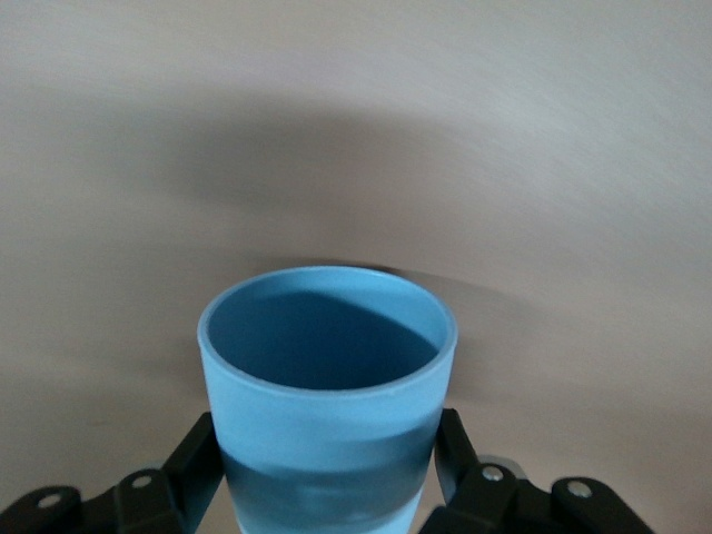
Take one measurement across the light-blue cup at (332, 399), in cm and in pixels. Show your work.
True size ≈ 6.5 cm
Edges: (209, 399), (443, 399)
Size in pixels = 443 − 209 = 234 px
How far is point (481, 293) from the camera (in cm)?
17.0
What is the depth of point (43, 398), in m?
0.21
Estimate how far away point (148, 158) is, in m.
0.17
